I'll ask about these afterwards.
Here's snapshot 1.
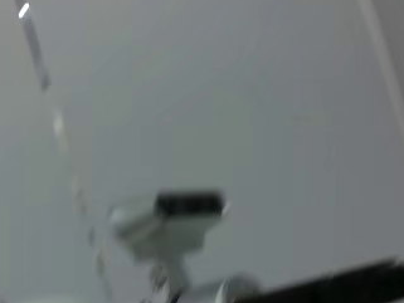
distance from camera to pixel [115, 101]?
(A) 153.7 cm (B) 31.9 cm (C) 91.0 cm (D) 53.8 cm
C
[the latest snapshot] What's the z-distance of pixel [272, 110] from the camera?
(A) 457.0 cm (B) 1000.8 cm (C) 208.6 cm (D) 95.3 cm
D
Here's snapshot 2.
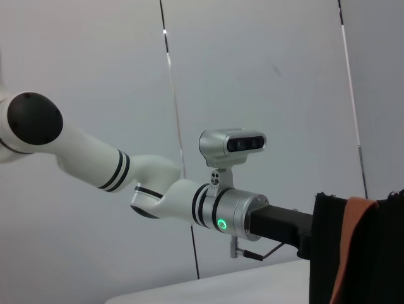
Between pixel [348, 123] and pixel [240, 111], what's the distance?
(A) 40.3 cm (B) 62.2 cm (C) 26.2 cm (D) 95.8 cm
C
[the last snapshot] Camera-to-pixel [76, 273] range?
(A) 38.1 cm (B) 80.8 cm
B
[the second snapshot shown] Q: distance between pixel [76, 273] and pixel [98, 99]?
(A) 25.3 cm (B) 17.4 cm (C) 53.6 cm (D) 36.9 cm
D
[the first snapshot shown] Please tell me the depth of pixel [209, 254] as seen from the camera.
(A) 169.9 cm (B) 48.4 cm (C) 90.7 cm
C
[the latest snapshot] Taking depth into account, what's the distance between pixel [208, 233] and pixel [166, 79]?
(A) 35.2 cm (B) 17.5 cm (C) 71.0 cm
A
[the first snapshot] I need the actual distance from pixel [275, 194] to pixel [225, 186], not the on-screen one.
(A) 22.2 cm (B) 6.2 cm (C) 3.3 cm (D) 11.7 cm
B
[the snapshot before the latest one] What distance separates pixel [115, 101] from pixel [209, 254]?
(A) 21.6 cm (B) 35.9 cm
A
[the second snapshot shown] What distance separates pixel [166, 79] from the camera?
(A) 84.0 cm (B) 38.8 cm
A
